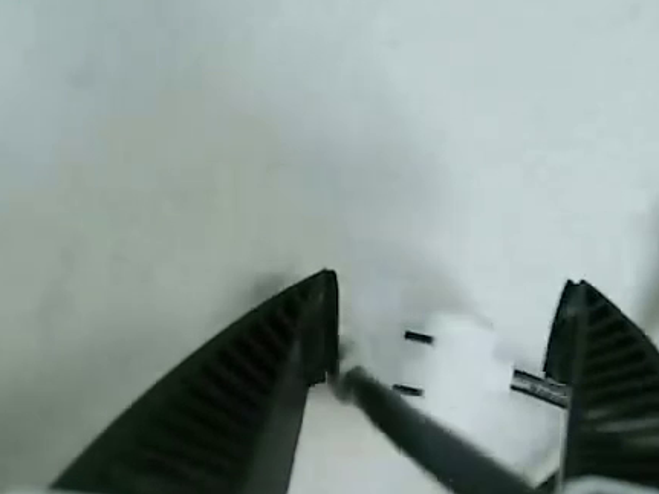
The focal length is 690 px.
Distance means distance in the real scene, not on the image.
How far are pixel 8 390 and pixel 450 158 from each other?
0.409 ft

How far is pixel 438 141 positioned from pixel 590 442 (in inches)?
4.20

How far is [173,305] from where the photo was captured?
18.0cm

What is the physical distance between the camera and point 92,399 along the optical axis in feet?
0.586

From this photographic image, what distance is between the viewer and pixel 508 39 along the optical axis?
0.591ft

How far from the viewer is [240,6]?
183 millimetres

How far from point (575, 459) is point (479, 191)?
10.2 cm

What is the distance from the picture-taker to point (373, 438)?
0.575ft

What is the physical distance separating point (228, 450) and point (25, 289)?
0.363 ft

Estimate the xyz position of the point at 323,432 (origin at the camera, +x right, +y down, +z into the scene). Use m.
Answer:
(-0.001, 0.046, 0.176)

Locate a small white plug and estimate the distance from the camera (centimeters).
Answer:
(456, 358), 17.5 centimeters

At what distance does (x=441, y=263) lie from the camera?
17.7cm

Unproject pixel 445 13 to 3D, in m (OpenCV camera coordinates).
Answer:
(0.031, -0.063, 0.181)

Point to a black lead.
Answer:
(499,479)

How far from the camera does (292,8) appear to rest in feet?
0.600

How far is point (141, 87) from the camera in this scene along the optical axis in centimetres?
18.4
